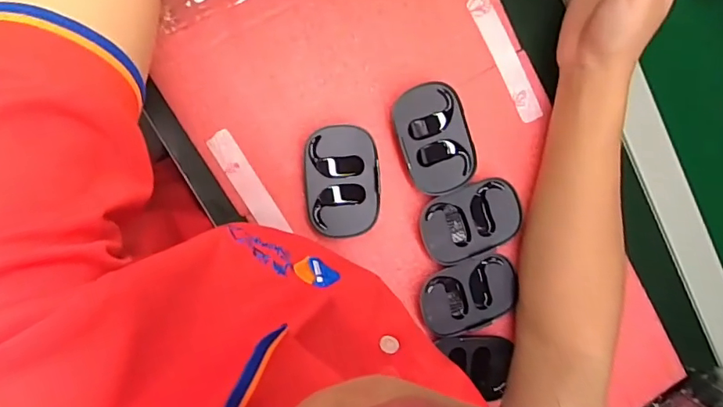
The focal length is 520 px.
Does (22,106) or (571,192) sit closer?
(22,106)

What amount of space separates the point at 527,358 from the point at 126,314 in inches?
13.27

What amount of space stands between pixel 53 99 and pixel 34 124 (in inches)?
0.50

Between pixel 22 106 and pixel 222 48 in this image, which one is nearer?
pixel 22 106

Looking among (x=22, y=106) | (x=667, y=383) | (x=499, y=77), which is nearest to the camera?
(x=22, y=106)

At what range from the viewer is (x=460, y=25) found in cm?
42.2

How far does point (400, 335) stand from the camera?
12.76 inches

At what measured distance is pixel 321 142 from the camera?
15.83 inches

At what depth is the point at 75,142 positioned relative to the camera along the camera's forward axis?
0.604 ft

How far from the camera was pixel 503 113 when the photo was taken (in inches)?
17.06

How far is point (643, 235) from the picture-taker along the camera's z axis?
0.500 meters

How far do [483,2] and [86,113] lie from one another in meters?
0.334

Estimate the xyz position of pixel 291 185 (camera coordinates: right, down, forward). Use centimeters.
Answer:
(-5.6, -1.5, 41.5)

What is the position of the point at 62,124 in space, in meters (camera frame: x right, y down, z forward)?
(-0.105, -0.028, 0.182)

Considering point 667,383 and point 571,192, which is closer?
point 571,192

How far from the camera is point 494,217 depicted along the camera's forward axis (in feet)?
1.432

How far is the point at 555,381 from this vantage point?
1.296 ft

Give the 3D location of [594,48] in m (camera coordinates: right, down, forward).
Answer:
(0.170, -0.113, 0.378)

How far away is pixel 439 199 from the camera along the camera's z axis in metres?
0.423

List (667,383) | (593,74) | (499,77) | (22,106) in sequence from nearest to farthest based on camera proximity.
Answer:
(22,106) → (593,74) → (499,77) → (667,383)

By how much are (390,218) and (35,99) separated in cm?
29.5

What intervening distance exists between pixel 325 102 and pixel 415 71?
3.13 inches

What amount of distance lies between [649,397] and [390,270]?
29.0cm
